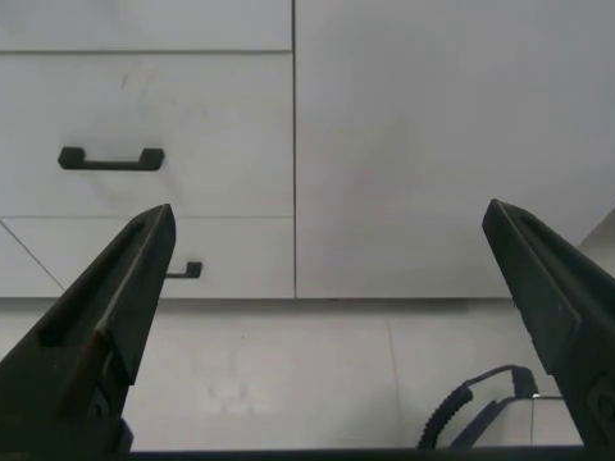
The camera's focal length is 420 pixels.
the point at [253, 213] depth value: 540 millimetres
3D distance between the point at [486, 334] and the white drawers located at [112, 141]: 722 millimetres
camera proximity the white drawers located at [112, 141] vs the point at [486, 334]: The white drawers located at [112, 141]
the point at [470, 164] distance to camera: 482 millimetres
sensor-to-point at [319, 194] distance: 514 millimetres
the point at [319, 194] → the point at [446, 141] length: 156 millimetres
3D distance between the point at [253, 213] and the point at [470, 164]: 269 millimetres
